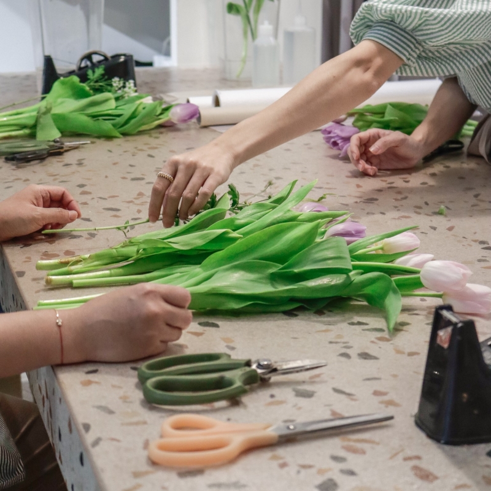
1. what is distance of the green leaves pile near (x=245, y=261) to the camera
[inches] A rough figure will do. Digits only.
36
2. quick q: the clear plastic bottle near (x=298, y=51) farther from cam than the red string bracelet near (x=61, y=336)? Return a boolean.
true
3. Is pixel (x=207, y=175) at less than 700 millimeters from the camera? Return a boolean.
false
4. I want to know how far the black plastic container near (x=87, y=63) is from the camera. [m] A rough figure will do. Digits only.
1.68
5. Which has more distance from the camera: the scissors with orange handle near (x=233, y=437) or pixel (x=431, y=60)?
pixel (x=431, y=60)
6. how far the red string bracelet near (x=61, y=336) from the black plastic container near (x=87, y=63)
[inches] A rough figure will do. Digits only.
36
